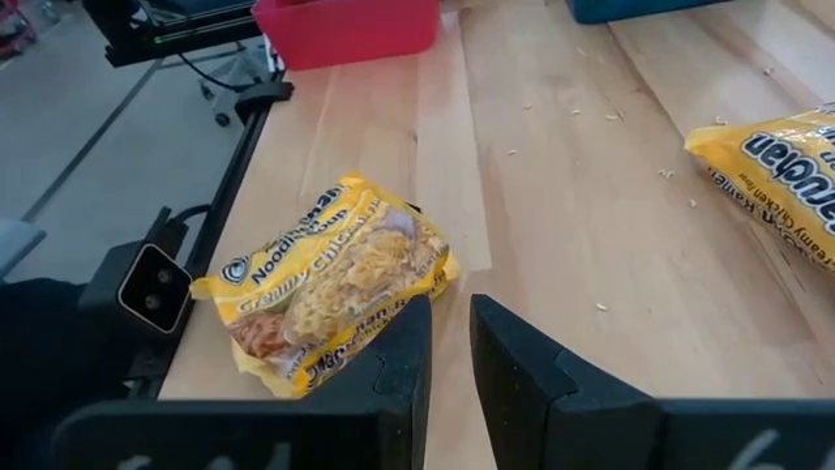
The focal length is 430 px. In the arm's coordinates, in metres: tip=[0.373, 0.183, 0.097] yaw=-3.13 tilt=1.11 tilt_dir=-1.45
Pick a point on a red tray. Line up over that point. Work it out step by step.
Red tray: pixel (347, 26)
Going straight down, the gripper lands at: (490, 442)
Error right in the image: about -0.092 m
Error up in the image: about 0.378 m
Image right, in the arm's axes = (cos(yaw), sin(yaw)) = (cos(-3.13), sin(-3.13)) = (-1.000, -0.012)
Image up, in the arm's axes = (-sin(yaw), cos(yaw)) = (0.012, -1.000)
Move = error right * image right + error up * image up = -0.092 * (-1.000, -0.012) + 0.378 * (0.012, -1.000) = (0.097, -0.377) m
New position = tip + move = (0.373, 0.183) + (0.097, -0.377) = (0.470, -0.194) m
Length of the move = sqrt(0.097^2 + (-0.377)^2) = 0.389 m
Lined up before the move (within 0.02 m)? 0.389 >= 0.02, so no
